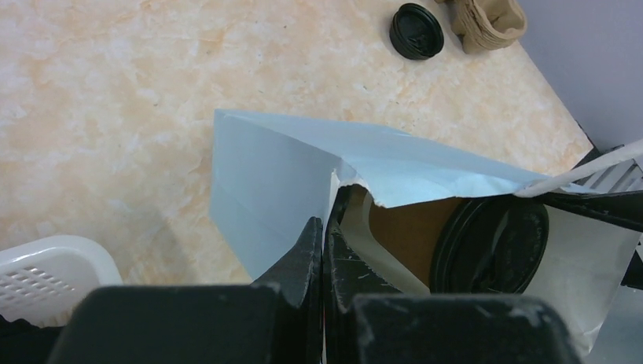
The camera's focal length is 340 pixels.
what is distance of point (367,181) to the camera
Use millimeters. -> The camera is 115 mm from point (367,181).
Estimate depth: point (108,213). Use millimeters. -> Roughly 355 mm.
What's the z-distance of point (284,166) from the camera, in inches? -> The camera is 7.0 in from point (284,166).
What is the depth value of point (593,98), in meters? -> Estimated at 0.668 m.
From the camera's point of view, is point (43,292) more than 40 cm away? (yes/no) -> no
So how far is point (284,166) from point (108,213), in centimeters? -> About 27.4 cm apart.
